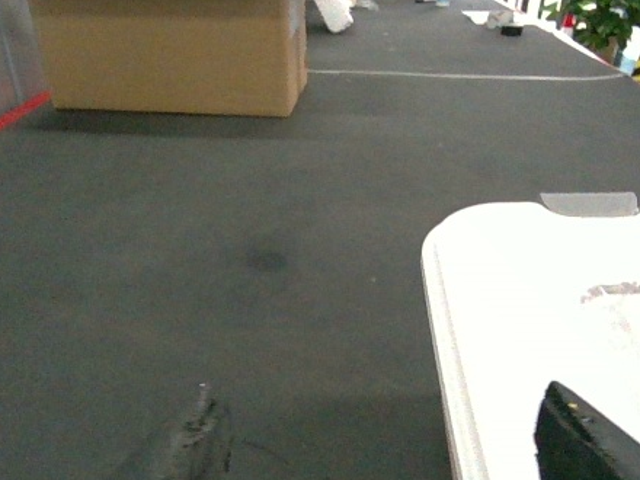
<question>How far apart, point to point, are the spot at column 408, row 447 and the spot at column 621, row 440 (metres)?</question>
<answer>approx 0.362 m</answer>
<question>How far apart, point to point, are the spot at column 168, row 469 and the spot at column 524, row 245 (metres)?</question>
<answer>approx 0.325 m</answer>
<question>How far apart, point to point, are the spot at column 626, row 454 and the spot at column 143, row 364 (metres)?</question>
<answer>approx 0.480 m</answer>
